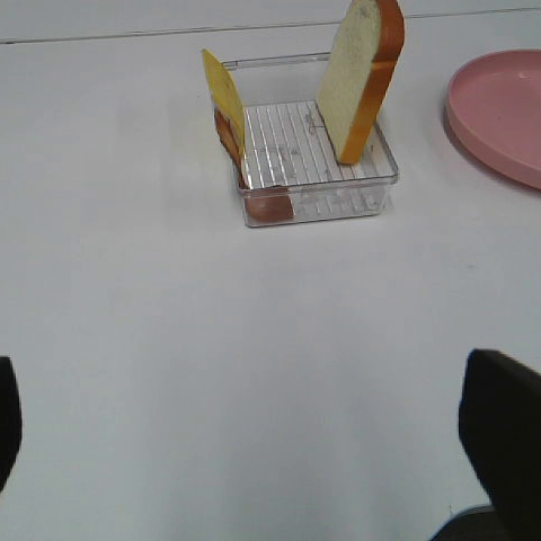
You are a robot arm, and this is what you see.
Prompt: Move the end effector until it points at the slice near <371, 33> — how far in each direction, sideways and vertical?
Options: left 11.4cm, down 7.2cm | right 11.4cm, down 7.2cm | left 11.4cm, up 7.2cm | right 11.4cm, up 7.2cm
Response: right 11.4cm, up 7.2cm

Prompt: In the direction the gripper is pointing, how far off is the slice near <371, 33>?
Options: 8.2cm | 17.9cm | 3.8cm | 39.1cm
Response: 39.1cm

